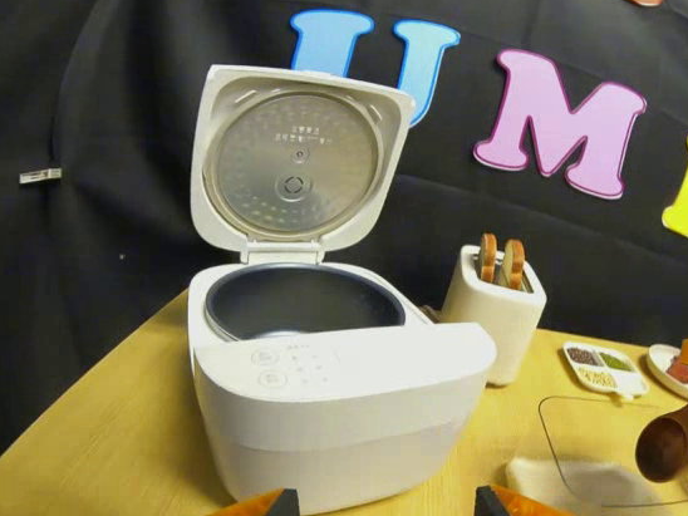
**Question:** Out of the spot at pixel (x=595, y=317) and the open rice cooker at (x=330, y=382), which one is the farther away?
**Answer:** The spot at pixel (x=595, y=317)

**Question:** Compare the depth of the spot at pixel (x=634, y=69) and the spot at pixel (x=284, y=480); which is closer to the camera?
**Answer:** The spot at pixel (x=284, y=480)

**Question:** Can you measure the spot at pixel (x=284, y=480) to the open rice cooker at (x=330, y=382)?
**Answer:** 102 millimetres

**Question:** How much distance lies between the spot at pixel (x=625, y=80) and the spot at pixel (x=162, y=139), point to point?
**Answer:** 1015 millimetres

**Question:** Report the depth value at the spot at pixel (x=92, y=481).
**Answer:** 279 millimetres

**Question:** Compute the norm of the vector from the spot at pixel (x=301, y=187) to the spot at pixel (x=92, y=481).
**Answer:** 438 millimetres

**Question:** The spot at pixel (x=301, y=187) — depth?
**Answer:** 478 millimetres

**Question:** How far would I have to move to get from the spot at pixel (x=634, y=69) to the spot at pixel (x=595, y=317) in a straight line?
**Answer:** 696 millimetres

